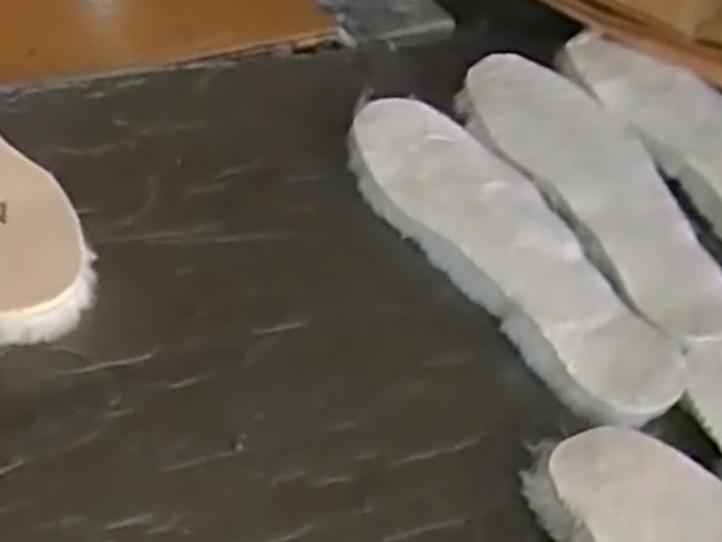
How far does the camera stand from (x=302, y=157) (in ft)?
1.791

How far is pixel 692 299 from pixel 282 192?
0.789 ft

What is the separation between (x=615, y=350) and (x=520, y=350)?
48 millimetres

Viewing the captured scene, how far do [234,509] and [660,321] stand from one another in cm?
24.1

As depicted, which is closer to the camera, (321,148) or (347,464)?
(347,464)

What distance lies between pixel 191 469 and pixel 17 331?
10.9 cm

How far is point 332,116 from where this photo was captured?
56.7cm

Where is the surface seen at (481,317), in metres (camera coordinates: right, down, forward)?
(0.065, 0.025, 0.472)

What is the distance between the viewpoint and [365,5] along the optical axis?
27.90 inches

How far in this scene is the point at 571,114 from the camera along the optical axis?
0.590m

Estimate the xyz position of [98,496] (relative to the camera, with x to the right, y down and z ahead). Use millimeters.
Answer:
(-112, 96, 376)

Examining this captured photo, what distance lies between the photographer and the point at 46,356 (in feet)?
1.386

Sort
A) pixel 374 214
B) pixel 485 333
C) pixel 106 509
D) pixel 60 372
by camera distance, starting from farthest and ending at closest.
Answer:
pixel 374 214 → pixel 485 333 → pixel 60 372 → pixel 106 509

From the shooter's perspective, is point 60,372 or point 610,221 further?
point 610,221

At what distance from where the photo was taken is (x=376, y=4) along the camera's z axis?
0.719 m

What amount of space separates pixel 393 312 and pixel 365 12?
0.328 m

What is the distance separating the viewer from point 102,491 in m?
0.378

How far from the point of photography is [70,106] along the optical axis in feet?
1.817

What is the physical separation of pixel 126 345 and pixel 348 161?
18.5cm

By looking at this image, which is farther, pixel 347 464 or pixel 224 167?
pixel 224 167

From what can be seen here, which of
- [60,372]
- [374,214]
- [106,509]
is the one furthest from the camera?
[374,214]

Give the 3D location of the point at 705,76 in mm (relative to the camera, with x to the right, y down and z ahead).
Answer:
(252, -143, 642)

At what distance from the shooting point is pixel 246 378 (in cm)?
42.8
